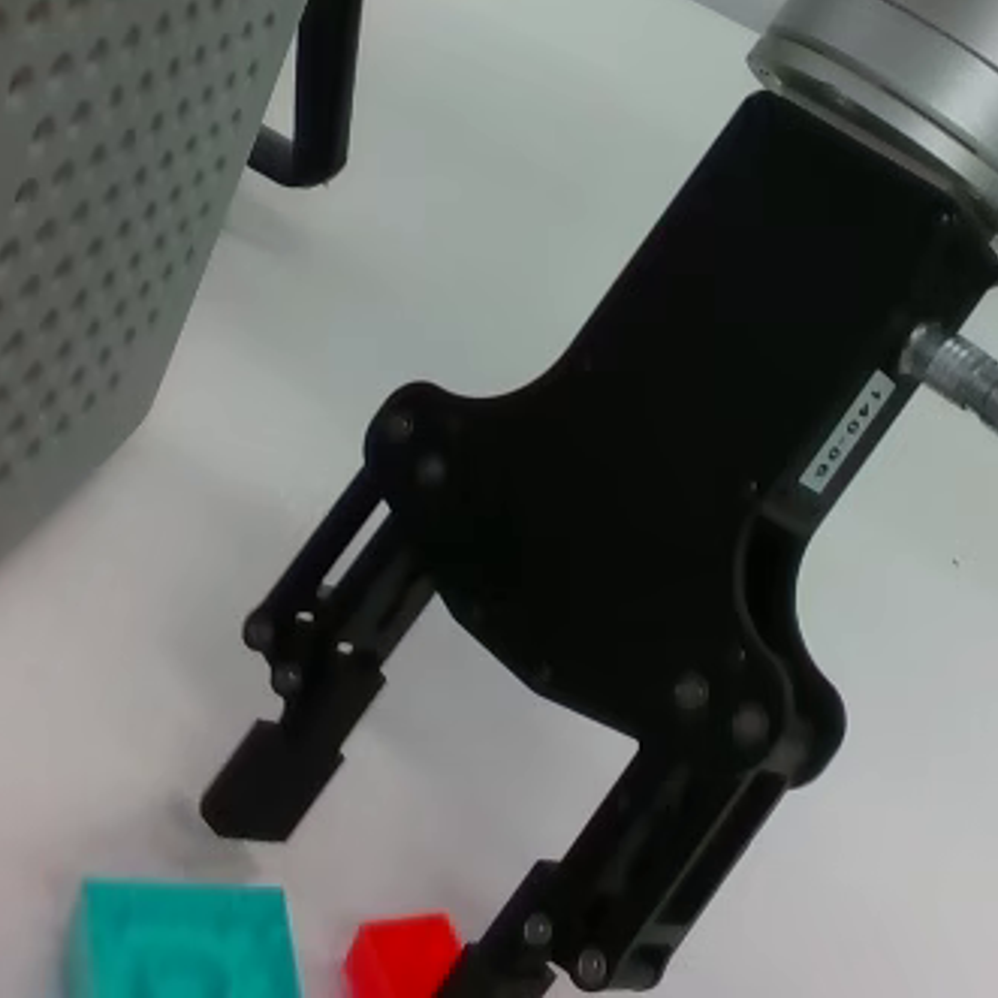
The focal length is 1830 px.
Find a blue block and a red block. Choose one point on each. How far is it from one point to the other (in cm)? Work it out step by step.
Blue block: pixel (146, 939), depth: about 26.5 cm
Red block: pixel (408, 954), depth: about 28.0 cm
Offset across the image: about 3.7 cm
Depth offset = 28.0 - 26.5 = 1.5 cm
Straight-line distance = sqrt(offset across the image^2 + depth offset^2) = sqrt(3.7^2 + 1.5^2) = 4.0 cm
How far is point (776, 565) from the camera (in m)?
0.255
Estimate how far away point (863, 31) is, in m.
0.253
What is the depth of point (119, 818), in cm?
30.0
